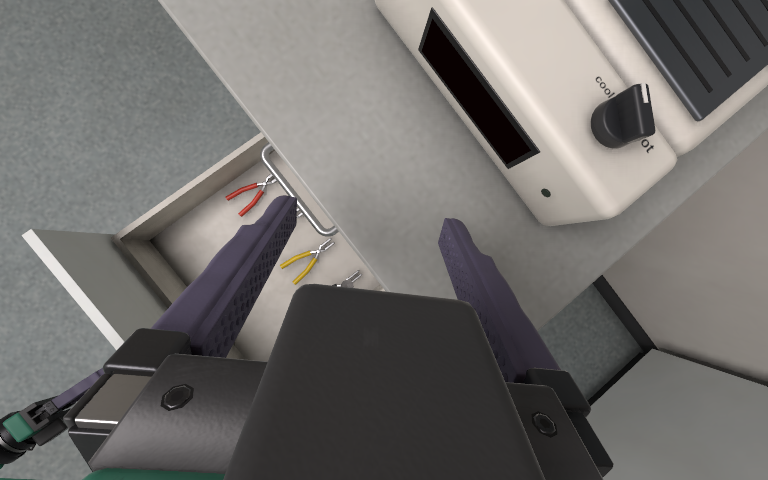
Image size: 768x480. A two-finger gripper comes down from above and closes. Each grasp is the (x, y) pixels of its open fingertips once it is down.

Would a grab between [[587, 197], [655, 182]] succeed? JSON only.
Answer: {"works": false, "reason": "misses"}

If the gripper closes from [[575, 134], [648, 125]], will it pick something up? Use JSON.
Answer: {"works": true}

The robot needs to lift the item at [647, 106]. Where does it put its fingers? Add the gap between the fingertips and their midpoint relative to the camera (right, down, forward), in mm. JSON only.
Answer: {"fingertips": [[560, 125], [661, 119]], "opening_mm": 58, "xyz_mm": [124, -64, 163]}

